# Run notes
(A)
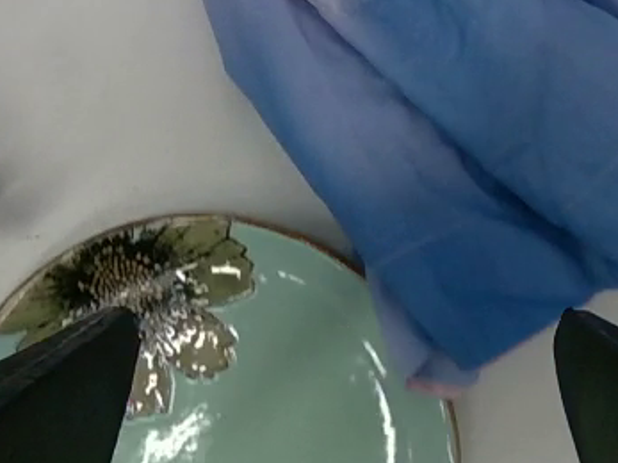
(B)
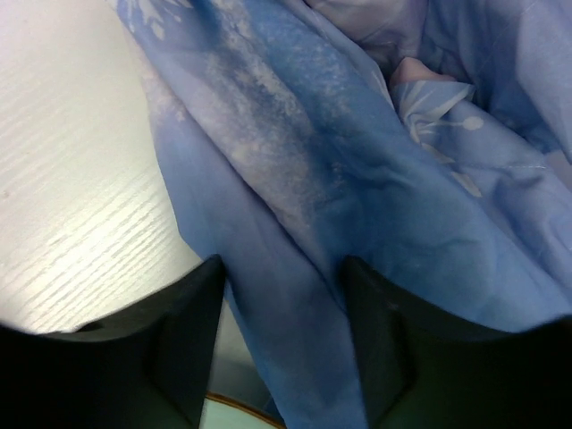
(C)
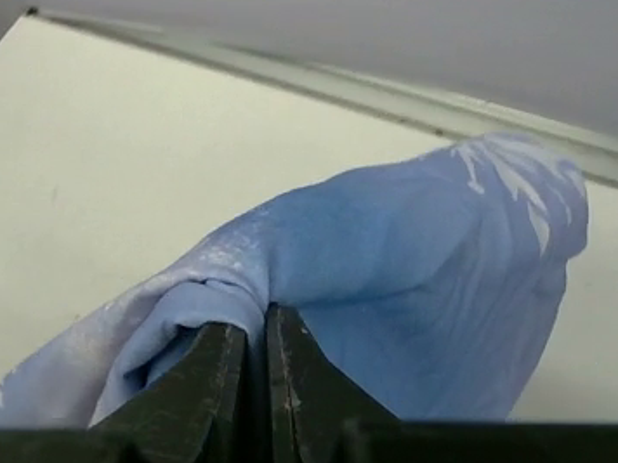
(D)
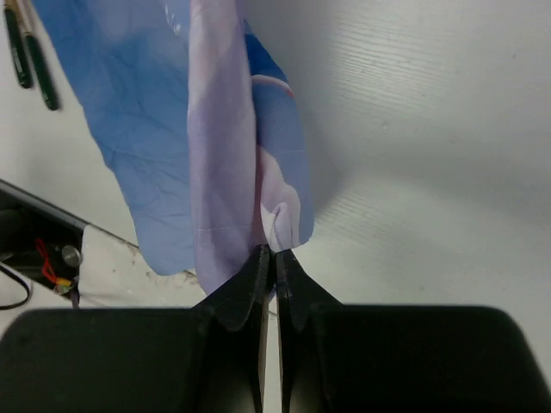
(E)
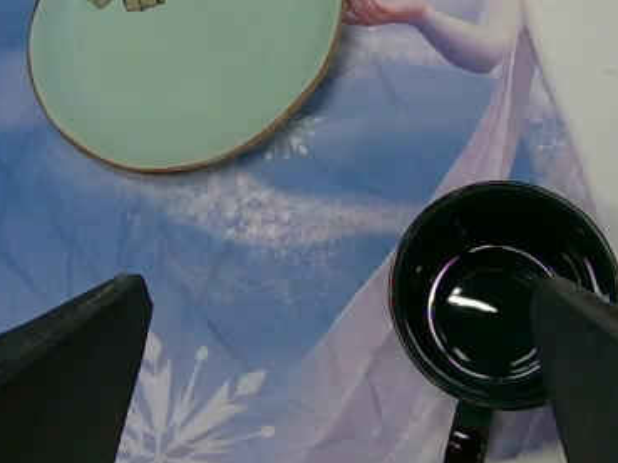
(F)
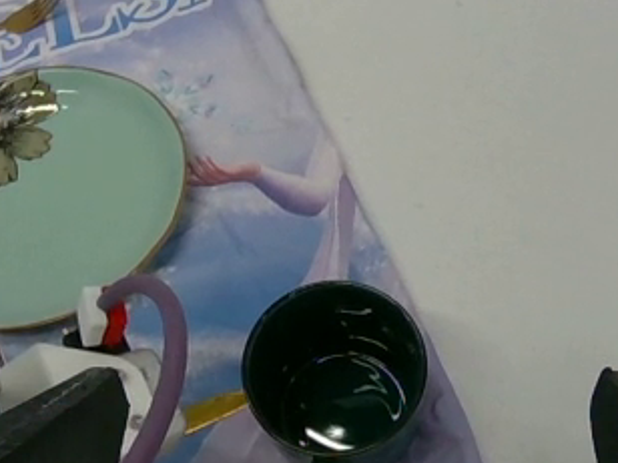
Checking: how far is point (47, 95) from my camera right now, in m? It's about 0.568 meters away.
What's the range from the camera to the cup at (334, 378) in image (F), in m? It's roughly 0.442 meters from the lens.
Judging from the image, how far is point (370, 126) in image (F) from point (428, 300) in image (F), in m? Straight line: 0.133 meters.
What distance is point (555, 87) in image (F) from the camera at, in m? I'd estimate 0.539 meters.
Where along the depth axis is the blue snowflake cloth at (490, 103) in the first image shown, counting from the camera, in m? Its depth is about 0.246 meters.
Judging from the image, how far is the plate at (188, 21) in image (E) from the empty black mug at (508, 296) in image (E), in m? Looks like 0.250 meters.
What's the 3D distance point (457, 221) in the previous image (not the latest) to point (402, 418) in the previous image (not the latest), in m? Around 0.107 meters.
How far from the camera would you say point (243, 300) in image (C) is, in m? Close to 0.133 meters.
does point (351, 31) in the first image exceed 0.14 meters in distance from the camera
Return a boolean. True
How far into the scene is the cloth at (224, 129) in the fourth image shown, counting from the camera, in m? Close to 0.140 meters.
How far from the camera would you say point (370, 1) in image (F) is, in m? It's 0.594 meters away.
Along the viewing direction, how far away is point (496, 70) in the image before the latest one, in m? Approximately 0.354 meters.
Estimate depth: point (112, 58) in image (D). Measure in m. I'd estimate 0.344 meters.
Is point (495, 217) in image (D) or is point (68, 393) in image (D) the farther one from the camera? Farther: point (495, 217) in image (D)
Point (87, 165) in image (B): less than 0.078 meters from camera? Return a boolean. False
